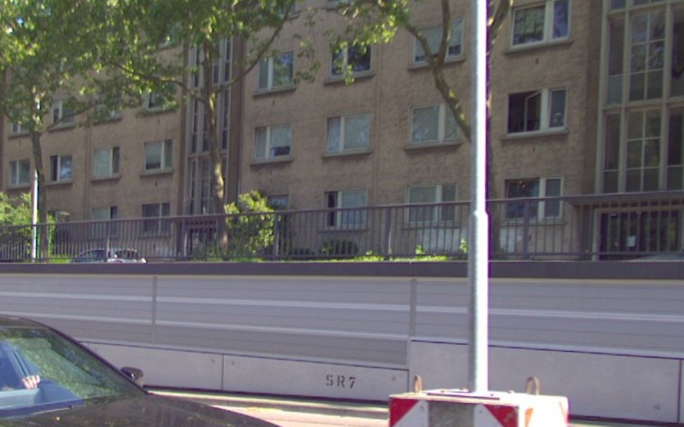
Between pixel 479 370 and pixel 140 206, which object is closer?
pixel 479 370

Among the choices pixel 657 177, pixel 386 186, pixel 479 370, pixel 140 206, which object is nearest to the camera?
pixel 479 370

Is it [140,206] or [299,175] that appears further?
[140,206]

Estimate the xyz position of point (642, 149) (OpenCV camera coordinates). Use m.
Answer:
(8.48, -1.70, 26.68)

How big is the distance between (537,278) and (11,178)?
34.8 m

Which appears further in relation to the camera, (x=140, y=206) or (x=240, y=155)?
(x=140, y=206)

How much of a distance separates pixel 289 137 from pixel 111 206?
33.1 feet

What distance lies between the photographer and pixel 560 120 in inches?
1110

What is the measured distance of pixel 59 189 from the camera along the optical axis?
3938cm

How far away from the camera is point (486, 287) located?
46.1 ft

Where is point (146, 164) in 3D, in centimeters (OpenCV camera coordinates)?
(-889, -226, 3663)

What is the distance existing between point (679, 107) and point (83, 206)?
24873mm

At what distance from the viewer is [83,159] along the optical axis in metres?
38.7

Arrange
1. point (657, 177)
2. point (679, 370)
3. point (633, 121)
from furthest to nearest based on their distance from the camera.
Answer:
point (633, 121) → point (657, 177) → point (679, 370)

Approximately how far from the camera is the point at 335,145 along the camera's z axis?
32.0 m

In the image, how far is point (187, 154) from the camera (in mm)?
35105

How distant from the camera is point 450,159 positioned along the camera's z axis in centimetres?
2955

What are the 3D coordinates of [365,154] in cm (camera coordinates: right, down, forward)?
(71, -208, 3117)

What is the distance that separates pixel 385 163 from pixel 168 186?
10380 millimetres

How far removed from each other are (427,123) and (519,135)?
3220mm

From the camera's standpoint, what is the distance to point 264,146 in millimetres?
33570

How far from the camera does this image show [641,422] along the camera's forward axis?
1284 cm

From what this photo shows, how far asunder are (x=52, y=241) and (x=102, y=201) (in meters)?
3.03
